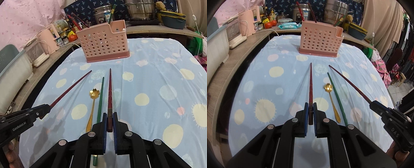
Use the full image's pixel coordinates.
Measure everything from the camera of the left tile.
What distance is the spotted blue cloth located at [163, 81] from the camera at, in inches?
8.3

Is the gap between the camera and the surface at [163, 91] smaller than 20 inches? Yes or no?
yes

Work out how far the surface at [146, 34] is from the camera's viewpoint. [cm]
54.9

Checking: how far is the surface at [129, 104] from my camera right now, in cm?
19.8

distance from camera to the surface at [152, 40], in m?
0.419

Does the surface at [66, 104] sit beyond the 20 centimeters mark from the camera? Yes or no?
yes

